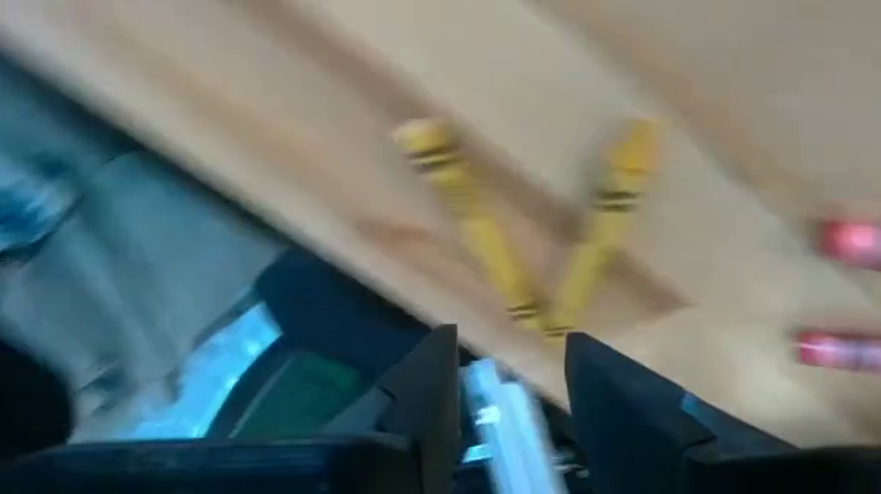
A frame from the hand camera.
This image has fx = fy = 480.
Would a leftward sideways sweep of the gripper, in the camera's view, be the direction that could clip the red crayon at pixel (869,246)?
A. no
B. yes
A

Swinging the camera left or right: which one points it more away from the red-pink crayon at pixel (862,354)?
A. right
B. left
B

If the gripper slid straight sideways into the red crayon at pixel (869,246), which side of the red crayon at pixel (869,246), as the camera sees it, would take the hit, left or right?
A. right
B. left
B

